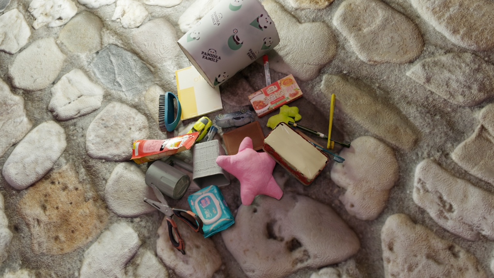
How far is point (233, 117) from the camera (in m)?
1.063
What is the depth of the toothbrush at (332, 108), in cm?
101.1
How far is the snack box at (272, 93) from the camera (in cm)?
108.9
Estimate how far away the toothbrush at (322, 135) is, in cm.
100.6
